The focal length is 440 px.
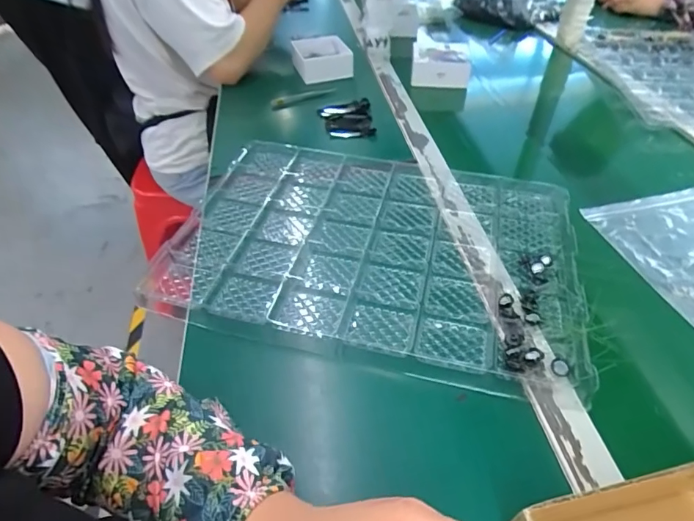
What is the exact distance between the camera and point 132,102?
3.356 feet

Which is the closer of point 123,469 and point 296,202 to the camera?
point 123,469

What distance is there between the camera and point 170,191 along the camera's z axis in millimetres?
1126

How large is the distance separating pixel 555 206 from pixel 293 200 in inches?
13.29

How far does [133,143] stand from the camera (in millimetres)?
1120

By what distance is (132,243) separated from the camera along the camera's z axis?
1880 mm

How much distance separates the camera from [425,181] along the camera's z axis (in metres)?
0.609

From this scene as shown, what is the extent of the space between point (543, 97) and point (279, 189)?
91.7cm

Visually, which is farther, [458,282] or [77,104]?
[77,104]

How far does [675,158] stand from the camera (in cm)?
142.5

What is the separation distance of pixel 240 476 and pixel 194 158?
0.940m

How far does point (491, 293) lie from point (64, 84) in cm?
124.7

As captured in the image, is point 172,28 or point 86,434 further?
point 172,28

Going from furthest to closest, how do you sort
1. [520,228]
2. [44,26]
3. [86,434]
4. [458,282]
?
1. [44,26]
2. [520,228]
3. [458,282]
4. [86,434]

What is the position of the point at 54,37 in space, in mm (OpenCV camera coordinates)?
(-681, -519, 1016)

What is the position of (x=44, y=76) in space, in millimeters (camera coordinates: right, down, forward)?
(-1401, -851, 2019)

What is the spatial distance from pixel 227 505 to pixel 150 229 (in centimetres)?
115.9

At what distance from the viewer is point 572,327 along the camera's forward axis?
1.327ft

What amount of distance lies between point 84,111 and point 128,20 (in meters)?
0.466

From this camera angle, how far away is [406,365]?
15.47 inches

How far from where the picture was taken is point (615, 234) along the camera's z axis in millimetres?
537

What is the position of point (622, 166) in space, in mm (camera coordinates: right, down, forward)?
(898, -305, 1422)

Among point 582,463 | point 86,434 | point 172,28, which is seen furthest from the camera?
point 172,28
